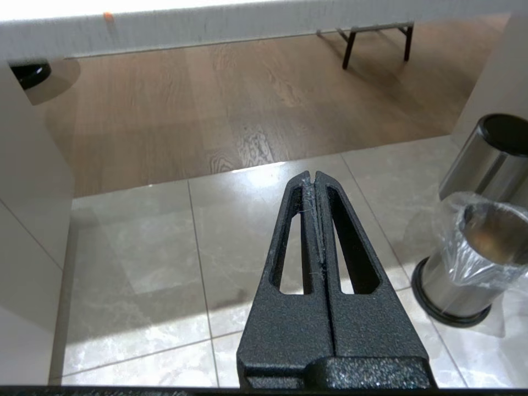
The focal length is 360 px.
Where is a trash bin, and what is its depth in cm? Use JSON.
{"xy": [502, 150], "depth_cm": 103.7}
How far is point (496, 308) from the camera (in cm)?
105.0
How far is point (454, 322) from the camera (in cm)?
100.9
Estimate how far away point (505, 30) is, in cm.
120.5
